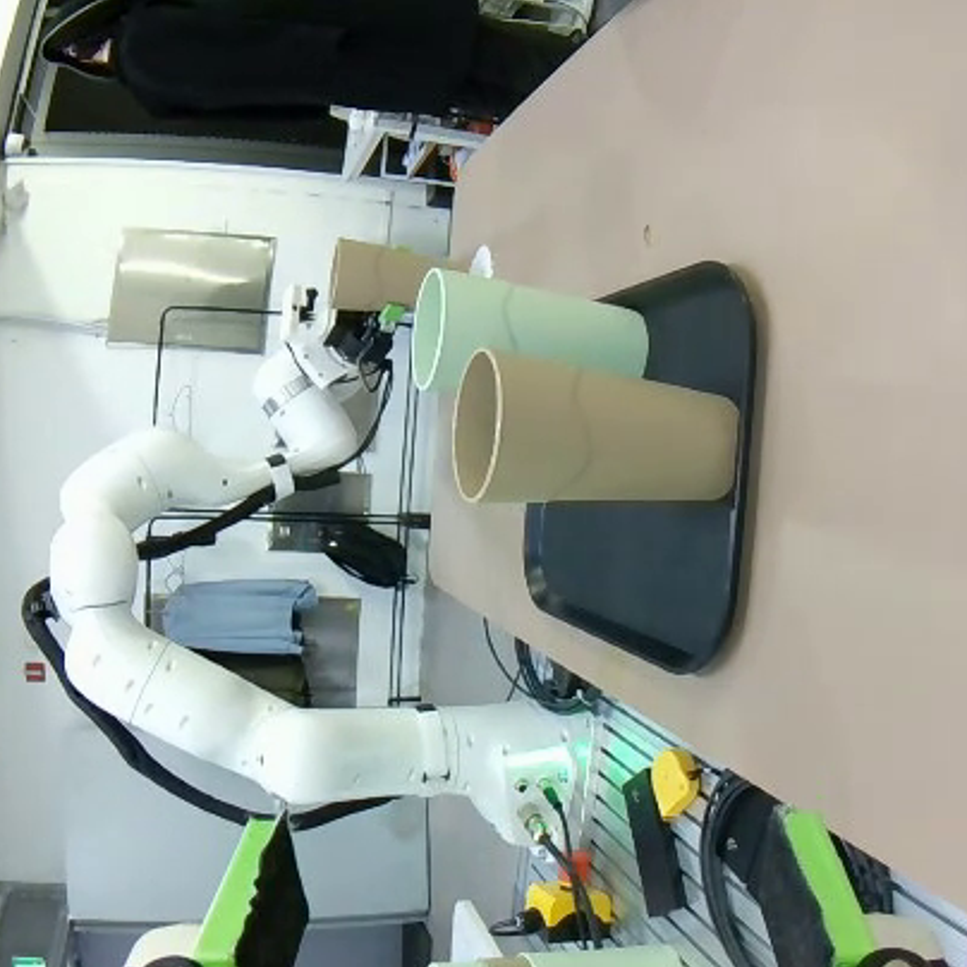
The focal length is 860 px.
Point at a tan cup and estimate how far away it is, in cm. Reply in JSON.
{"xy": [544, 432], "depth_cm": 43.9}
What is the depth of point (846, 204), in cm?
40.3
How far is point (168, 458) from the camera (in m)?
1.09
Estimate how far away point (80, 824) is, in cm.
408.9
